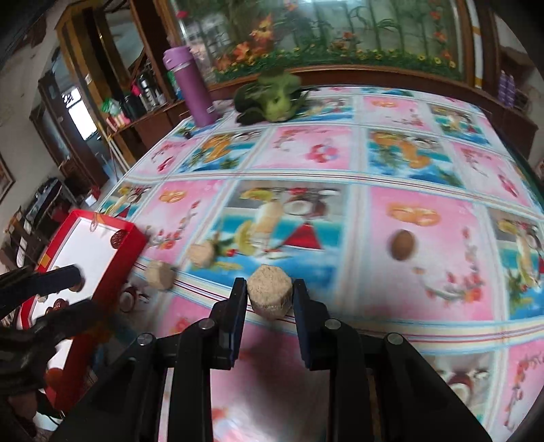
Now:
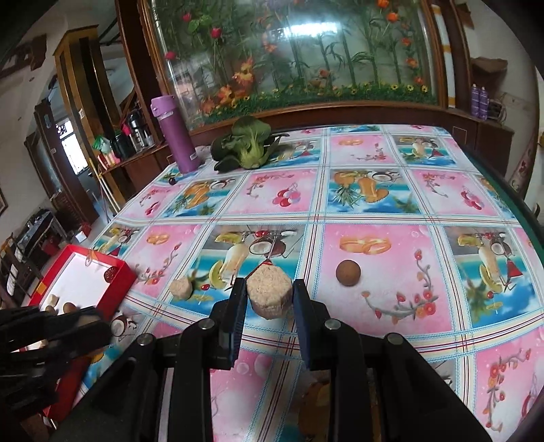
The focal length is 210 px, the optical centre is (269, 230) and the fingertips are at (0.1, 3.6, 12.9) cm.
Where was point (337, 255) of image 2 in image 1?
[386, 223]
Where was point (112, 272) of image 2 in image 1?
[119, 237]
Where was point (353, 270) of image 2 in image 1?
[406, 242]
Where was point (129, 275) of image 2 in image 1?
[138, 239]
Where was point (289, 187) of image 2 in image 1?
[323, 143]
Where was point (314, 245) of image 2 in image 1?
[360, 208]
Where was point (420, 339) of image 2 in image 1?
[467, 326]
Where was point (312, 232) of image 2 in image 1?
[356, 193]
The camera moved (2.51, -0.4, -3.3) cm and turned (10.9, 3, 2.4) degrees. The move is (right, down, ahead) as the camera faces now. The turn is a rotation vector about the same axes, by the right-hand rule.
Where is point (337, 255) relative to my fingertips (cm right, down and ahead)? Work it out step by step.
Same point in image 1: (386, 223)
Lens distortion: too large to triangulate
Depth ≈ 19.4 cm
Right of the camera ≈ 6.6 cm
Down from the camera ≈ 2.5 cm
Offset = (right, down, depth) - fingertips = (6.6, 2.5, 19.4) - (0.1, 3.6, 12.9) = (6.5, -1.1, 6.5) cm
Between the fingers? no
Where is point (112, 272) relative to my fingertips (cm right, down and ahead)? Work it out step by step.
Same point in image 1: (119, 237)
Lens distortion: too large to triangulate
Depth ≈ 22.8 cm
Right of the camera ≈ -22.0 cm
Down from the camera ≈ 6.0 cm
Offset = (right, down, depth) - fingertips = (-22.0, 6.0, 22.8) - (0.1, 3.6, 12.9) = (-22.1, 2.4, 9.9) cm
Between the fingers? no
